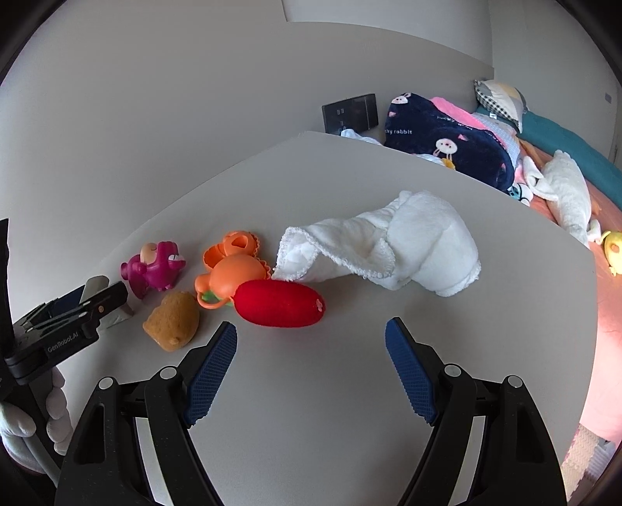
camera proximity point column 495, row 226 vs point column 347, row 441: point column 347, row 441
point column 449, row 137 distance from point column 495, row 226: 29 cm
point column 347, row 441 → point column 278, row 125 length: 42 cm
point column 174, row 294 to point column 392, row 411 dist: 16 cm
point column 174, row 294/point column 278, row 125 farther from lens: point column 278, row 125
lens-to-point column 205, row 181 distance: 32 cm
